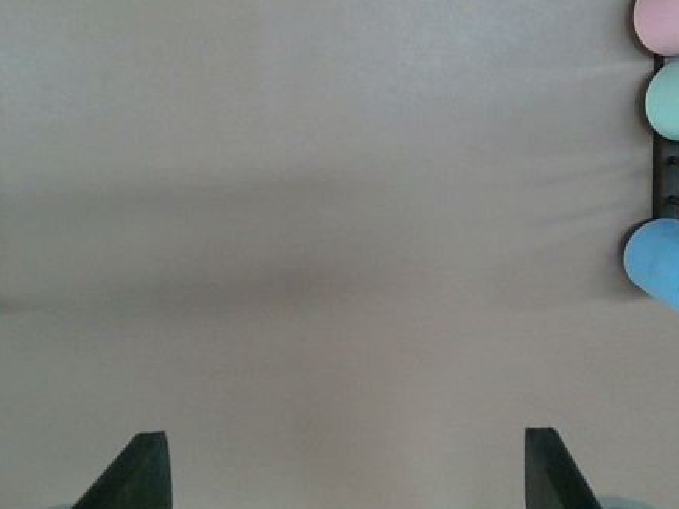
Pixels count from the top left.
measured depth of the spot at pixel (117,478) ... 5.1 in.
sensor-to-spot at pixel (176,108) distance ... 23.4 in.
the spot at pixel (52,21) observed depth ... 22.7 in.
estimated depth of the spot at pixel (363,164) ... 23.5 in.
